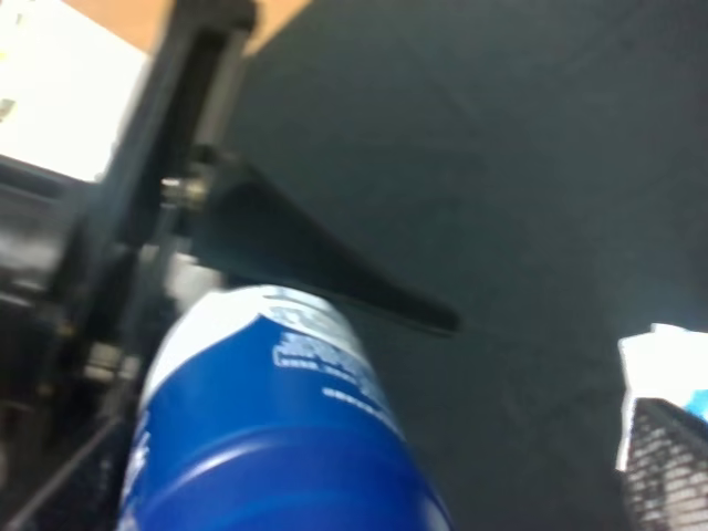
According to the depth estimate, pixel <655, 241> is 16.4 inches from the camera.
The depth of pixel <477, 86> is 19.8 inches.
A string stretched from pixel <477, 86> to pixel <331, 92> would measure 5.2 inches.
